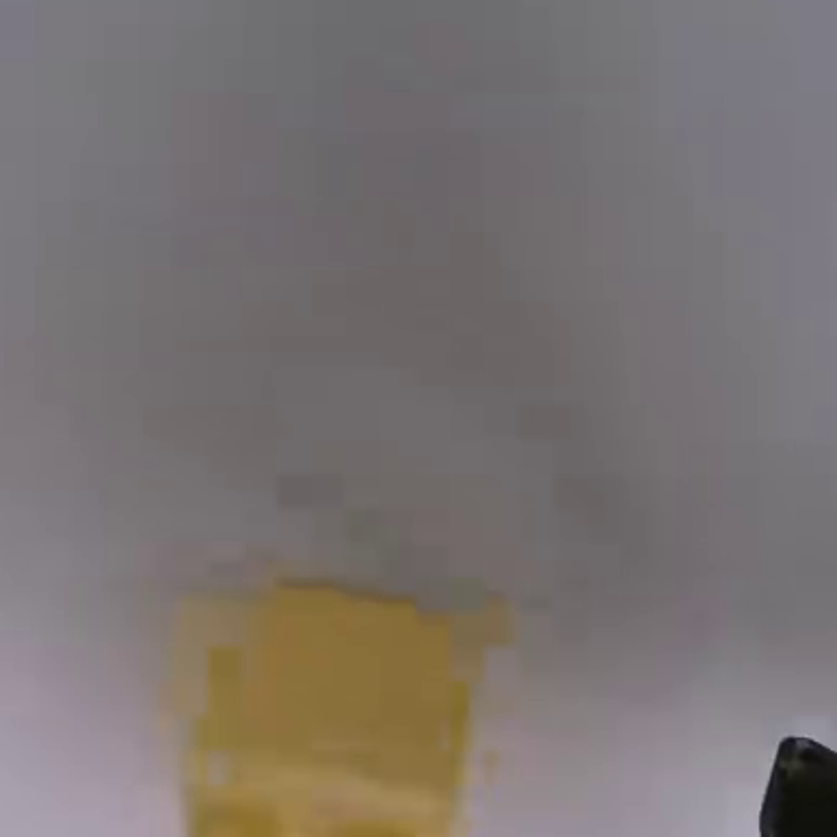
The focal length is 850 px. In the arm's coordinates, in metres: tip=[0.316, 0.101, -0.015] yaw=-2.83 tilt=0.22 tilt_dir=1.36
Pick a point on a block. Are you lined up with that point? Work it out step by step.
Block: at (336, 736)
Where the gripper would land: (370, 672)
Gap right in the image ~ -0.004 m
Gap up in the image ~ -0.006 m
Image right, in the arm's axes = (cos(yaw), sin(yaw)) = (cos(-2.83), sin(-2.83)) = (-0.952, -0.307)
Image up, in the arm's axes = (-sin(yaw), cos(yaw)) = (0.307, -0.952)
Move = gap right * image right + gap up * image up = -0.004 * (-0.952, -0.307) + (-0.006) * (0.307, -0.952) = (0.002, 0.007) m
Target = tip + move = (0.316, 0.101) + (0.002, 0.007) = (0.318, 0.108) m
Length of the move = sqrt(0.002**2 + 0.007**2) = 0.007 m
Lined up (within 0.02 m)? 0.007 < 0.02, so yes
